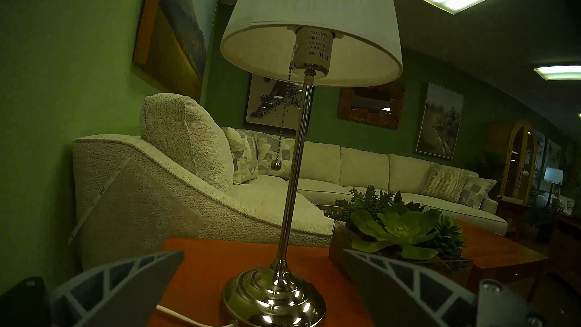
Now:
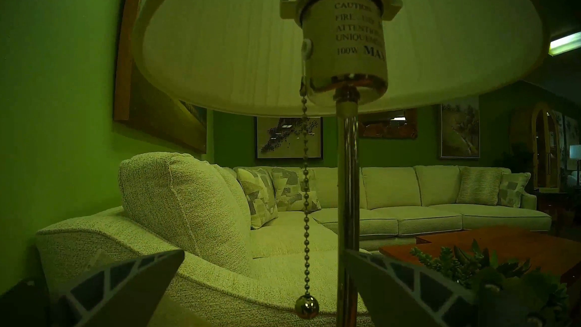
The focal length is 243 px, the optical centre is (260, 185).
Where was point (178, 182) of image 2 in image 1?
[189, 120]
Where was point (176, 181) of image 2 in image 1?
[188, 118]
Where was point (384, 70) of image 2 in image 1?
[328, 65]
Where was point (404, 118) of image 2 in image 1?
[389, 109]
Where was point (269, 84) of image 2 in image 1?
[273, 58]
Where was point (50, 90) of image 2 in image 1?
[94, 29]
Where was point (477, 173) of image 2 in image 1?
[445, 171]
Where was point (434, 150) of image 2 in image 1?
[412, 143]
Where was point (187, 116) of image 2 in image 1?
[189, 69]
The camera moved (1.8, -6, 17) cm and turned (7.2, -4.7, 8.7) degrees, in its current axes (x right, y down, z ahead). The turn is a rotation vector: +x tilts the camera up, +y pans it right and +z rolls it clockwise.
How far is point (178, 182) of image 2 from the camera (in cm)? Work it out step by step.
Same point in image 1: (189, 120)
Lens distortion: small
With the camera's turn undone = (189, 120) rotated by (-7.2, 4.7, -8.7) degrees = (205, 162)
Parallax in x = 205 - 178 = 27 px
Pixels from centre = 205 - 260 = -55 px
Depth = (focal length * move right - pixels from centre * move ahead) / parallax = (243 * 1.8 - (-55) * 17) / 27 = (437.4 - (-935)) / 27 = 1372.4 / 27 = 50.8 cm
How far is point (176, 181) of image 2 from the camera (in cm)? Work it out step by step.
Same point in image 1: (188, 118)
Lens distortion: small
With the camera's turn undone = (188, 118) rotated by (-7.2, 4.7, -8.7) degrees = (204, 160)
Parallax in x = 204 - 176 = 28 px
Pixels from centre = 204 - 260 = -56 px
Depth = (focal length * move right - pixels from centre * move ahead) / parallax = (243 * 1.8 - (-56) * 17) / 28 = (437.4 - (-952)) / 28 = 1389.4 / 28 = 49.6 cm
